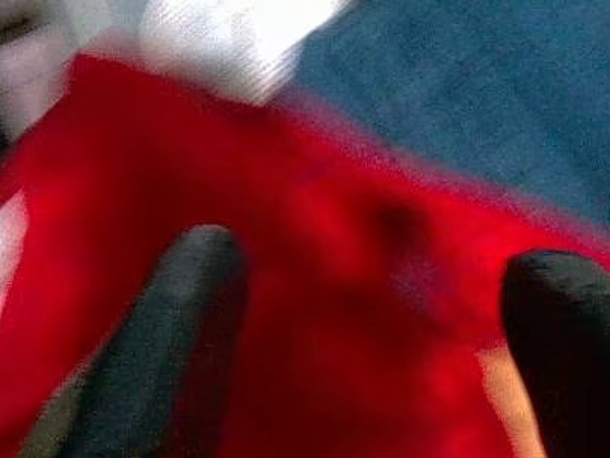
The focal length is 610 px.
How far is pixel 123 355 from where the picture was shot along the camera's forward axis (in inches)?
2.60

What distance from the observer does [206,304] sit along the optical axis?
0.077 metres

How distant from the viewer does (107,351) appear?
2.64 inches

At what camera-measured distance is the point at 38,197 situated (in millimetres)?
170

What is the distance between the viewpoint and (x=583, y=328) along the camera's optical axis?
0.073 meters

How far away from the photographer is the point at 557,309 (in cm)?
8.1

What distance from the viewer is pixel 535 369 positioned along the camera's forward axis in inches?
3.55

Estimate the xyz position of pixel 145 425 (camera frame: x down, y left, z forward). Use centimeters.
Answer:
(1.9, 1.5, 6.0)

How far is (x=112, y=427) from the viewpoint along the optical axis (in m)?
0.059

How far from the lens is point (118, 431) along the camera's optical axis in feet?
0.194
